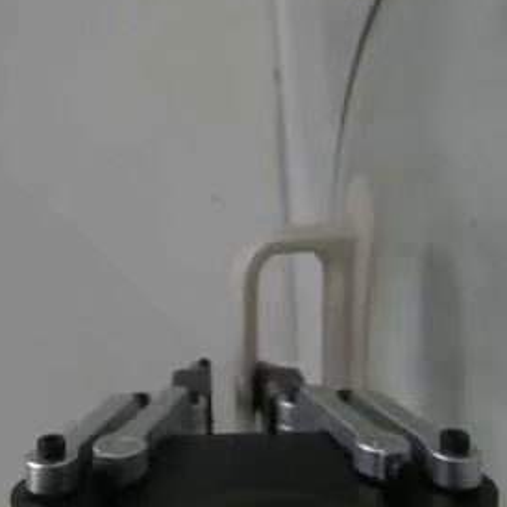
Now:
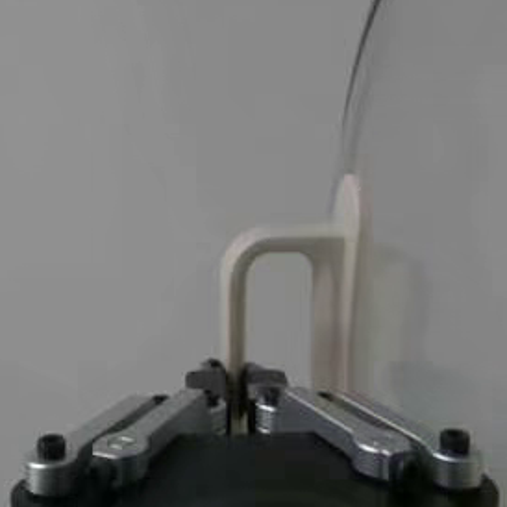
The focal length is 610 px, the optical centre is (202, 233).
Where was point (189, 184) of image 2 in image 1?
out of view
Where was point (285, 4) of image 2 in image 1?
out of view
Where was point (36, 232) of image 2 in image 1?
out of view
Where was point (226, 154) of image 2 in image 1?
out of view
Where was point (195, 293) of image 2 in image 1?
out of view
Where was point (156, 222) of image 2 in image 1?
out of view
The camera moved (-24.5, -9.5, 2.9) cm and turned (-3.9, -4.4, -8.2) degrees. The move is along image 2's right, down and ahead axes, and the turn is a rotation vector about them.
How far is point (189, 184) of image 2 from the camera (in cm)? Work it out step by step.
Same point in image 1: out of view, so can't triangulate
Estimated depth ~ 54.9 cm
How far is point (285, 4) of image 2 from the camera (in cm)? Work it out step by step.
Same point in image 1: out of view, so can't triangulate
Estimated depth ~ 51.5 cm
